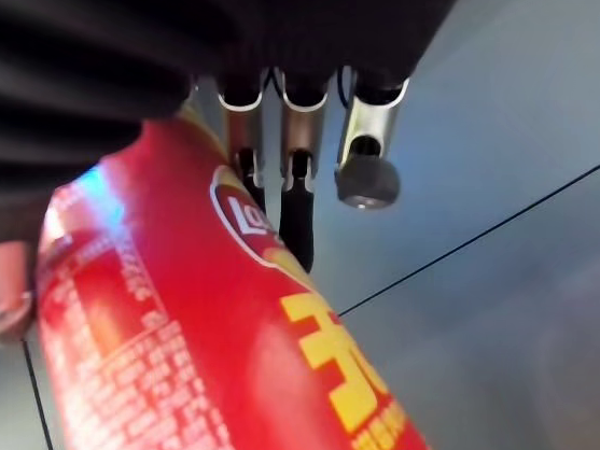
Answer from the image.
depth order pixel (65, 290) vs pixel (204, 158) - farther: Pixel (204, 158).
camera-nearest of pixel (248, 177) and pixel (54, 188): Pixel (54, 188).
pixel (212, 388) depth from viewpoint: 5.9 cm.
